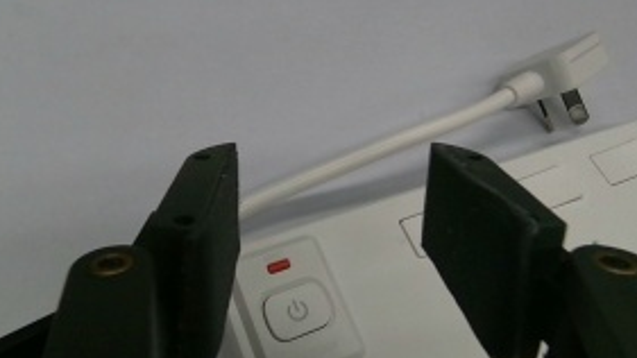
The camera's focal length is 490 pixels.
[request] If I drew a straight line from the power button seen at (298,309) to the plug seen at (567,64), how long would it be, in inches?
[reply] 6.0
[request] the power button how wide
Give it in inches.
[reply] 0.7
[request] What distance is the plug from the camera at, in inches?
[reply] 7.9
